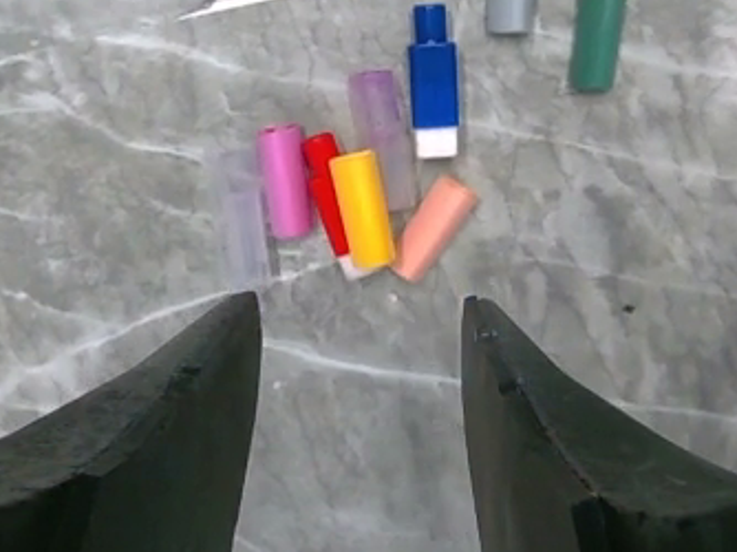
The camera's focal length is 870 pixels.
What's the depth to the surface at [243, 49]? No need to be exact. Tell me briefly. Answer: Around 24 centimeters.
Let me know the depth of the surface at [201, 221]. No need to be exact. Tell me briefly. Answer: Roughly 25 centimeters.
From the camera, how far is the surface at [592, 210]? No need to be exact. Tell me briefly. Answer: Close to 25 centimeters.
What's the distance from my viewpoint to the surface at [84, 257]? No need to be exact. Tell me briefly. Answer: About 26 centimeters.
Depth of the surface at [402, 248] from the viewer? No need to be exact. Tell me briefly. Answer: Roughly 25 centimeters.
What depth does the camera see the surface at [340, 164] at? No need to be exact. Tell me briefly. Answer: It's about 23 centimeters away.
